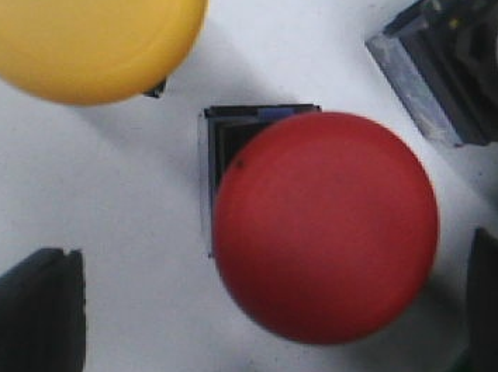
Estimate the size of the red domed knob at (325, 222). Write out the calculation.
True size ≈ 3.8 cm
Edges: (325, 113), (325, 343)
Apparent size = 343 - 113 = 230 px
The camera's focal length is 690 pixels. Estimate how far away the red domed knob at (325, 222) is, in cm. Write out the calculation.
Depth = focal length × true size / apparent size = 690 × 3.8 / 230 = 11.4 cm
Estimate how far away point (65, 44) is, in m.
0.102
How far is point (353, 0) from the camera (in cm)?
18.9
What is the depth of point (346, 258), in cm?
11.2
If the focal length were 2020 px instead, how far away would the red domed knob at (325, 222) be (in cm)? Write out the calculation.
Depth = focal length × true size / apparent size = 2020 × 3.8 / 230 = 33.4 cm
